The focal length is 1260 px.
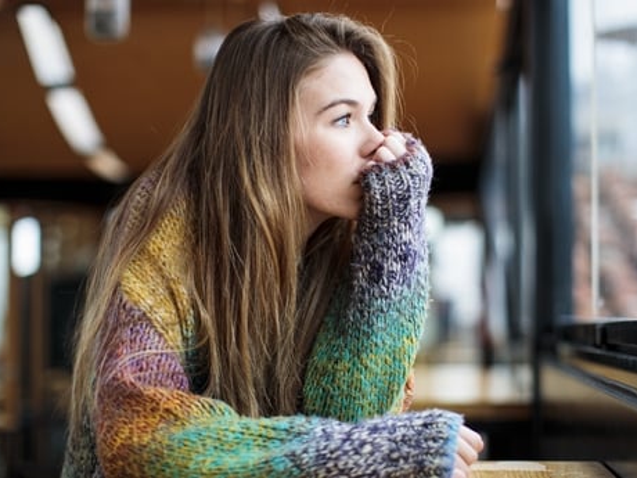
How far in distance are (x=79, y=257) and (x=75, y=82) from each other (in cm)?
508

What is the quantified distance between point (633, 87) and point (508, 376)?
6.19 meters

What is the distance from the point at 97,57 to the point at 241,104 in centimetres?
862

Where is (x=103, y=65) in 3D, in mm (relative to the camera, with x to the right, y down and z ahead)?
(-1719, -1382, 10060)

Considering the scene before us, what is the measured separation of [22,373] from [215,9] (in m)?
3.65

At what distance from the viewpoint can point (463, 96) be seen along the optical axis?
35.8 feet

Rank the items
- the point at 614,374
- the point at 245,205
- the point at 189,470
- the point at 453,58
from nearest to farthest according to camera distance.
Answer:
the point at 189,470 → the point at 245,205 → the point at 614,374 → the point at 453,58

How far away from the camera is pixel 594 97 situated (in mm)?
3293

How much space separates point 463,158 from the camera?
1427cm

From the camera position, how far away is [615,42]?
2726mm

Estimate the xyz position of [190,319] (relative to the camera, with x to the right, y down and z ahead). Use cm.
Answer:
(-13, 8, 132)

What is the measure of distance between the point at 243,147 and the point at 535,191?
11.2ft

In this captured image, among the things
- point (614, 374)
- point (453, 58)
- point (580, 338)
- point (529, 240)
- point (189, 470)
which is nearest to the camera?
point (189, 470)

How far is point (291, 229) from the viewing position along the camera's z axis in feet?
4.66

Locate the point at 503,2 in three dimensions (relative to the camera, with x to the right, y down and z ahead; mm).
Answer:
(1059, -1356, 7168)

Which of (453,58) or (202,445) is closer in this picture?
(202,445)

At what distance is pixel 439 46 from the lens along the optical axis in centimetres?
927

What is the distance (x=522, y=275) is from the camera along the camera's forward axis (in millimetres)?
7353

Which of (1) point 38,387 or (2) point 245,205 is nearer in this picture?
(2) point 245,205

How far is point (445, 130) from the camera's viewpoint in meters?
12.3

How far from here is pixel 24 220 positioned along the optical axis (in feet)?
36.9

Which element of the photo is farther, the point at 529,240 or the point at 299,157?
the point at 529,240
